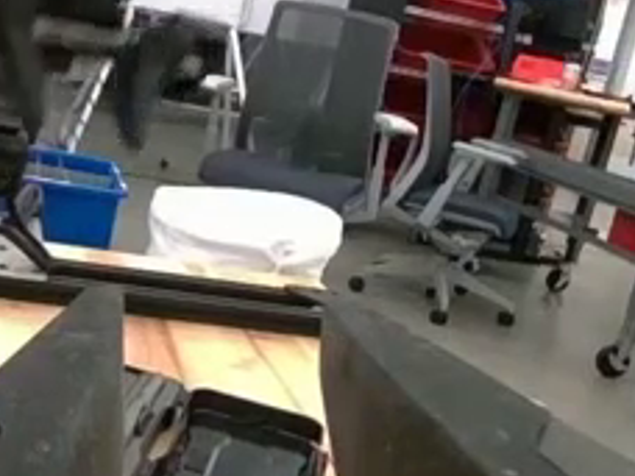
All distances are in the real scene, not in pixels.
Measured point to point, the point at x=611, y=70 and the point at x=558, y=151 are 93 centimeters apart.
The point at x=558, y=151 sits 418 centimeters from the camera.
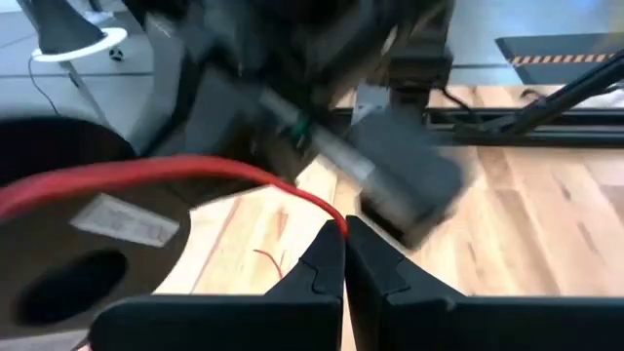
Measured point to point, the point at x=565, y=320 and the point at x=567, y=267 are 35 centimeters apart.
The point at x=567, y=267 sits 30 centimeters from the camera.
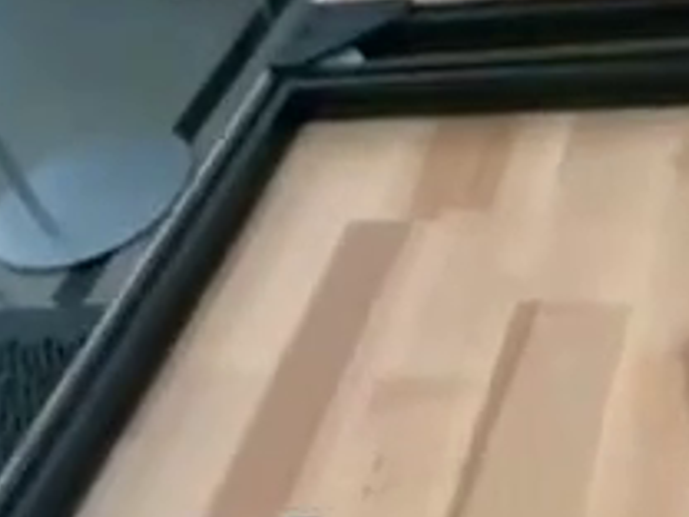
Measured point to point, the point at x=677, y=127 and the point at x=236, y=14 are 200 centimeters apart.
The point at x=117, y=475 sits 40 centimeters from the camera.
